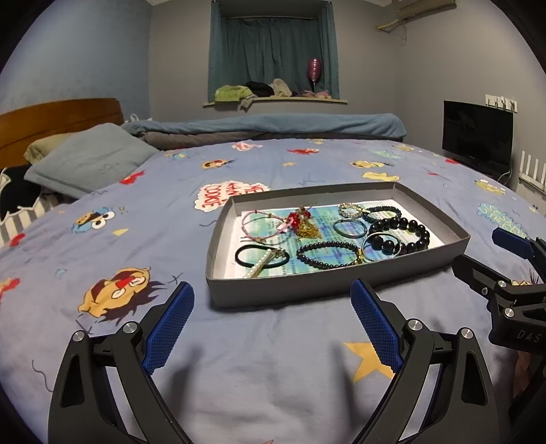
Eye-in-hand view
Prompt: Say how much deeper the point located at (273, 128) sits than the blue cartoon-print bedspread located at (137, 212). Answer in mm.
Response: 746

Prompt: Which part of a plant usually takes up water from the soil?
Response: The roots

Prompt: Measure the straight-line distance from the grey shallow box located at (307, 285) to the point located at (273, 128). Answer in mm.
Response: 1109

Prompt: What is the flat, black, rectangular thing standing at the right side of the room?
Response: It looks like a television or monitor screen.

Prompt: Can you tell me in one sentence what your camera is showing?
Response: A shallow grey tray of bracelets sits on a bed with a cartoon-print cover, with black and blue gripper jaws in front and a curtained window behind.

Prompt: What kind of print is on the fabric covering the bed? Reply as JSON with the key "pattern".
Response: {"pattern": "cartoon characters and stars"}

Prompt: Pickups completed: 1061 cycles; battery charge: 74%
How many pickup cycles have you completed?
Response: 1061 cycles

